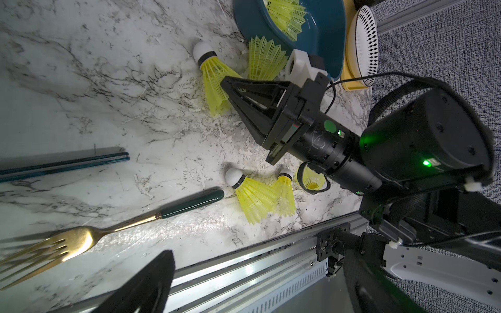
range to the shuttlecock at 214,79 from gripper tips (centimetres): 18.0
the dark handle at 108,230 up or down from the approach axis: down
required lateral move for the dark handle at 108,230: left
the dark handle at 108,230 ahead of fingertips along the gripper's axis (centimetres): 6.3
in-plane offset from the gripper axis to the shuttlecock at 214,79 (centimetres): 4.7 to the left, then 7.4 up
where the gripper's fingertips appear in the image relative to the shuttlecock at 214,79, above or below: below
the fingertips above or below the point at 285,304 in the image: above
